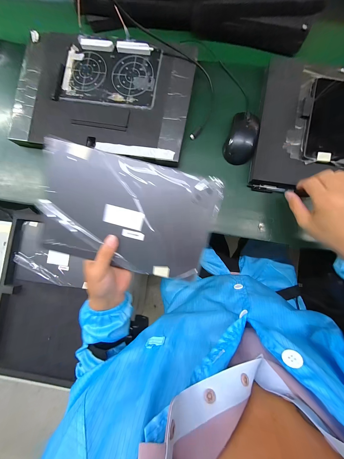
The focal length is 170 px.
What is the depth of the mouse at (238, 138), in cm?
36.5
